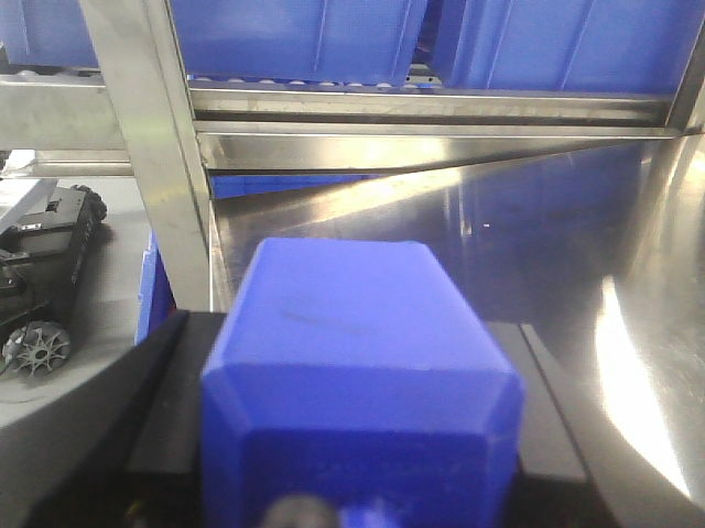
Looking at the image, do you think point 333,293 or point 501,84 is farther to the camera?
point 501,84

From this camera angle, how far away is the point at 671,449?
324mm

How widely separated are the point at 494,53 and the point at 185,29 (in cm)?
32.7

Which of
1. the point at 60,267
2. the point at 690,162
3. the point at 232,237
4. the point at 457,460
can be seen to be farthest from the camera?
the point at 60,267

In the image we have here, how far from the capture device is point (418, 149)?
22.84 inches

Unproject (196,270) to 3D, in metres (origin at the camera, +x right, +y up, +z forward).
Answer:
(-0.155, -0.035, 0.595)

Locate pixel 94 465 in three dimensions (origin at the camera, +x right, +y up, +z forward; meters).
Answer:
(-0.028, -0.027, 0.064)

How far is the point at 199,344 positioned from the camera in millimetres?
103

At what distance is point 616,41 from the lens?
62.2 cm

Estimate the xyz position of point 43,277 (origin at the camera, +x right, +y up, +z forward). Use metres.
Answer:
(-0.706, -0.095, 1.314)

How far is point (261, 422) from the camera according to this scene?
0.067 meters

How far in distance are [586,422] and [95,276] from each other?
5.219 ft

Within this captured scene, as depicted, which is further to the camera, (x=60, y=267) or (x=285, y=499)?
(x=60, y=267)

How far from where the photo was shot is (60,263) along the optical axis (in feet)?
4.439

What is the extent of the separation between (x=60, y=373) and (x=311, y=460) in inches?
54.90

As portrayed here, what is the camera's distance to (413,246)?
121mm

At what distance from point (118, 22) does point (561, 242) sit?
41.0cm

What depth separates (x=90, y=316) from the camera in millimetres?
1400

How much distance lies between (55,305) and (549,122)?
1158 millimetres

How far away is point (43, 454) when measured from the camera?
0.065 metres

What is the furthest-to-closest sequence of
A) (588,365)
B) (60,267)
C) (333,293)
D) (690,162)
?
(60,267) → (690,162) → (588,365) → (333,293)

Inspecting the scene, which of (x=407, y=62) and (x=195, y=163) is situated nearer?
(x=195, y=163)
